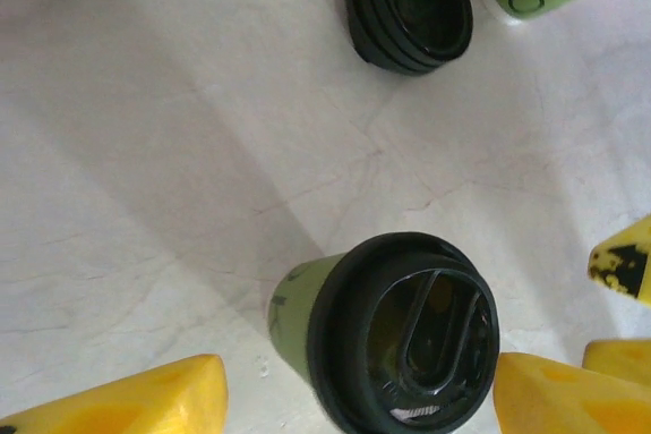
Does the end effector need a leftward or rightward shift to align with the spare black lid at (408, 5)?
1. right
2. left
1
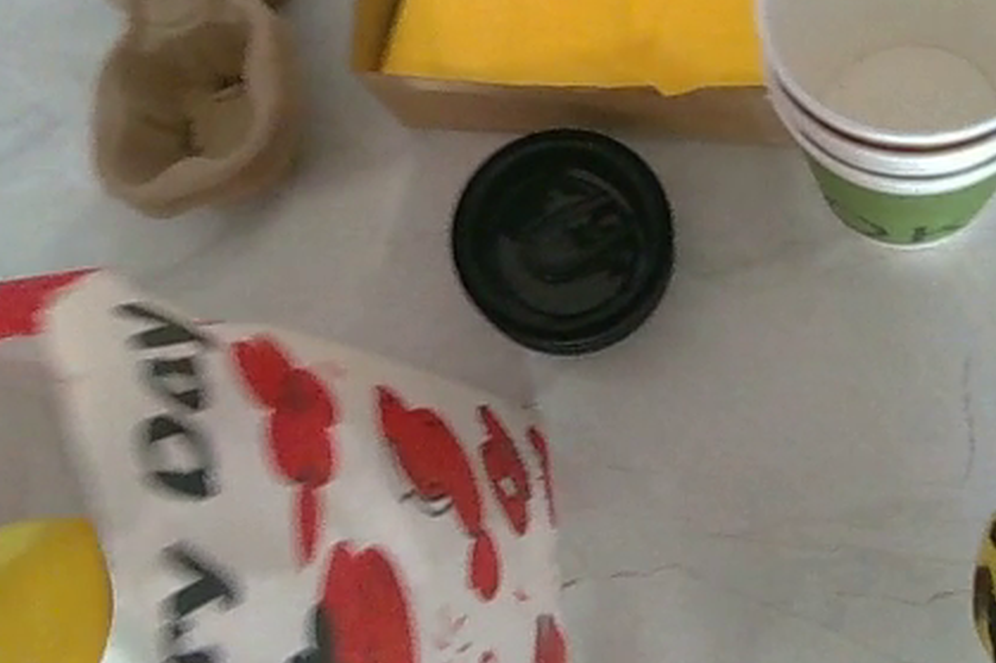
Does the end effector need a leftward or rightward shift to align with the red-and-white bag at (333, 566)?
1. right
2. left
2
